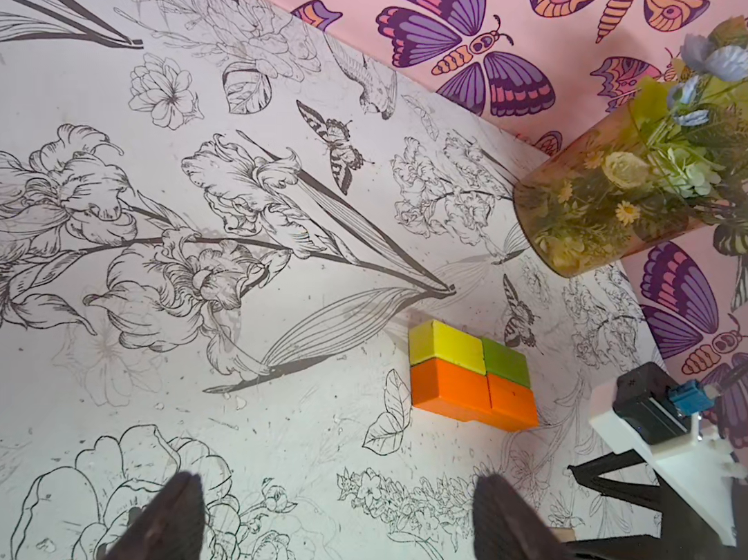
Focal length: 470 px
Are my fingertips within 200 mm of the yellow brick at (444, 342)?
No
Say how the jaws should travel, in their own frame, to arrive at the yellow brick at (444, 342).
Right: 81 mm; down: 151 mm; forward: 235 mm
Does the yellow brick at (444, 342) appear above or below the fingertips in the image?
Above
